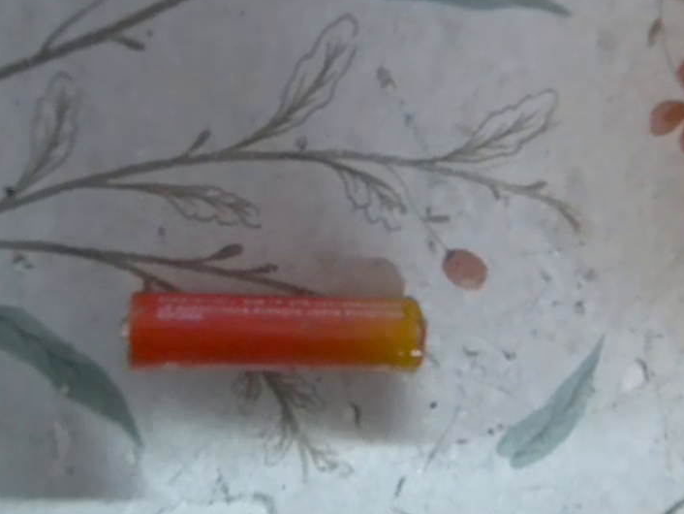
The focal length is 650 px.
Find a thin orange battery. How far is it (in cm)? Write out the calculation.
Location: (209, 331)
Edges: (125, 329), (425, 333)
Apparent span = sqrt((425 - 125)^2 + (333 - 329)^2) = 300 px
Actual span: about 4.4 cm
Depth = focal length * actual span / apparent span = 650 * 4.4 / 300 = 9.5 cm
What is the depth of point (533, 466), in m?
0.116
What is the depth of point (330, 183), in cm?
9.4
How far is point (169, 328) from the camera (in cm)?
9.3
